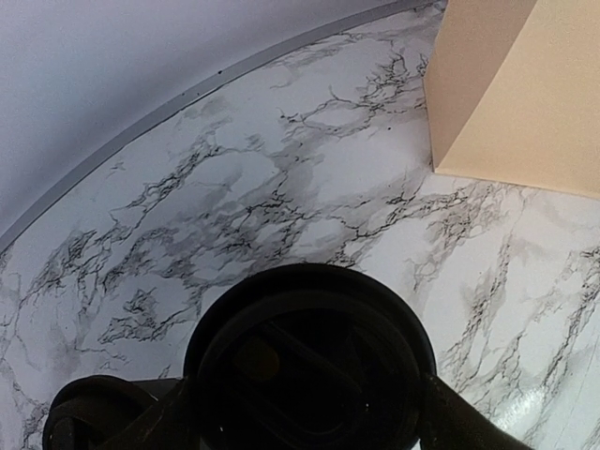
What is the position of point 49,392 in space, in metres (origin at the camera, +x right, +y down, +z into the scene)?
(-0.249, 0.156, 0.209)

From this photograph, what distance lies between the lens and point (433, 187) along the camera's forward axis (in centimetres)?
24.5

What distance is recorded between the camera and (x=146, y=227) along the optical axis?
0.249 m

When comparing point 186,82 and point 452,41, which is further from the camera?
point 186,82

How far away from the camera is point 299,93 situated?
279 millimetres

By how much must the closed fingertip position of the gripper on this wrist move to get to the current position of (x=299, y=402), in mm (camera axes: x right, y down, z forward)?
(-3, 3, 1)

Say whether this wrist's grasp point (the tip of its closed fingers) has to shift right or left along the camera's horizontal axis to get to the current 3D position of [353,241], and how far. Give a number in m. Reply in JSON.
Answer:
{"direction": "right", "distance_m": 0.035}

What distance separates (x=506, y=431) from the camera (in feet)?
0.603

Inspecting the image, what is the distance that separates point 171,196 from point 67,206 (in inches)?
5.11

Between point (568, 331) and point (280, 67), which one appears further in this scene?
point (280, 67)

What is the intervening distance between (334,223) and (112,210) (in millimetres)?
201

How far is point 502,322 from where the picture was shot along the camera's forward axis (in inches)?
8.26

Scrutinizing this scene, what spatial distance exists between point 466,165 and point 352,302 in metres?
0.186

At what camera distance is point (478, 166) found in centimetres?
22.5

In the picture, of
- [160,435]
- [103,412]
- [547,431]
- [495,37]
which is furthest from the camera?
[547,431]

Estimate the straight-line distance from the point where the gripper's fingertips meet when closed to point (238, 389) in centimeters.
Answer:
2.3

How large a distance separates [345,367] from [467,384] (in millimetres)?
166

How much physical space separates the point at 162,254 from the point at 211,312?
16.3 centimetres

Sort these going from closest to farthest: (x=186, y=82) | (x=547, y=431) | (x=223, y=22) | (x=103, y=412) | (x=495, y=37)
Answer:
(x=103, y=412)
(x=495, y=37)
(x=547, y=431)
(x=223, y=22)
(x=186, y=82)

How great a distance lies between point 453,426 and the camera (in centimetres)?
6.5

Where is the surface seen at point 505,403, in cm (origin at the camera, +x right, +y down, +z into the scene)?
(15.8, 13.6, 19.1)

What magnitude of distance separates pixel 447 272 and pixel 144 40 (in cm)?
32.7

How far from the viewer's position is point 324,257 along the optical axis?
0.234 m

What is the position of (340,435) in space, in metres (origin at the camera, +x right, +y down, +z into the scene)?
(0.011, 0.067, 0.088)

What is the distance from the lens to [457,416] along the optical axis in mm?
65

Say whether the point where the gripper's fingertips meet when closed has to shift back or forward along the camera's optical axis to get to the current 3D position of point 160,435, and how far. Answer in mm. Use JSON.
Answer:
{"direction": "back", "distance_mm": 29}

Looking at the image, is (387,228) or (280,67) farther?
(280,67)
